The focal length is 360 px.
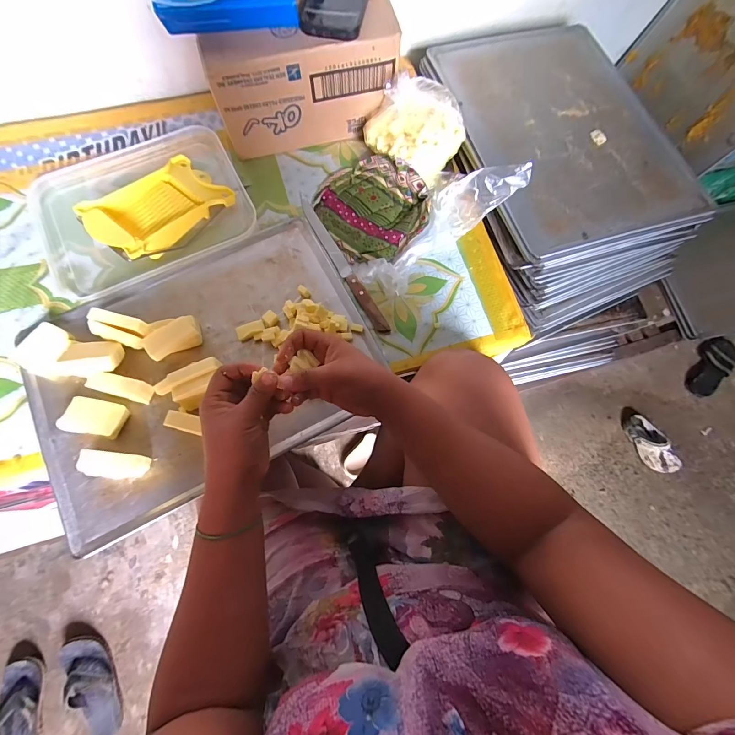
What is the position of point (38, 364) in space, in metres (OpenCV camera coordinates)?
(-0.456, -0.004, 0.496)

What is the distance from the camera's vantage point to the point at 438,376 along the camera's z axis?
441 millimetres

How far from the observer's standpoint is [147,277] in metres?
0.540

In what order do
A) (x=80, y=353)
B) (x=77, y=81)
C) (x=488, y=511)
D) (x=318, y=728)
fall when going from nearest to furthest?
(x=318, y=728) → (x=488, y=511) → (x=80, y=353) → (x=77, y=81)

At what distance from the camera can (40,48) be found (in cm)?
58.2

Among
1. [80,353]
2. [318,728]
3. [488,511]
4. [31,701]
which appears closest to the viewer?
[318,728]

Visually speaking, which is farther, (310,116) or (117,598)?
(117,598)

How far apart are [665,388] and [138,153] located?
1.691m

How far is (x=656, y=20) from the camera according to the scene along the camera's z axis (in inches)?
30.67

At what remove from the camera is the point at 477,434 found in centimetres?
37.2

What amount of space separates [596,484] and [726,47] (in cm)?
115.2

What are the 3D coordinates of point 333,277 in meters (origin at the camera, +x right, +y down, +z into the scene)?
(-0.053, -0.140, 0.552)

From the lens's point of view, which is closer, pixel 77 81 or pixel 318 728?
pixel 318 728

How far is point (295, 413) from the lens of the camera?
0.487 m

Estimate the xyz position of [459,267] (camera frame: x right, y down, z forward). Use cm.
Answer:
(14.5, -15.7, 56.1)

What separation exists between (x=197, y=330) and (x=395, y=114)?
18.00 inches

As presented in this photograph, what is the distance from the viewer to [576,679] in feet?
0.749

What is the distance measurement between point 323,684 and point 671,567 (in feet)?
4.475

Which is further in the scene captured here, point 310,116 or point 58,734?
point 58,734

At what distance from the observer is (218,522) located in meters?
0.332

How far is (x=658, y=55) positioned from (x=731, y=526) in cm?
135.8

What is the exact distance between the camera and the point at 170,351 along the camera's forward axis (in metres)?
0.490

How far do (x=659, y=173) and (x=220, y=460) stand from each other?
792 millimetres
